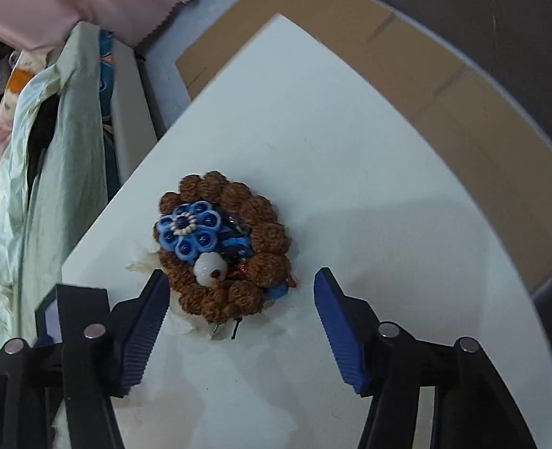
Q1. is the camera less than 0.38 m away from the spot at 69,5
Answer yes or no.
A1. no

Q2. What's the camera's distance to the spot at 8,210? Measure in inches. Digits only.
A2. 22.0

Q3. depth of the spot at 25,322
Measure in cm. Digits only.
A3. 47.8

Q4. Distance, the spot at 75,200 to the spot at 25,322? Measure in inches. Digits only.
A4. 14.0

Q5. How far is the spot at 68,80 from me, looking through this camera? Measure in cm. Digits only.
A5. 67.0

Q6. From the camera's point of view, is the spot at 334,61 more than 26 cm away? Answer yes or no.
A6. no

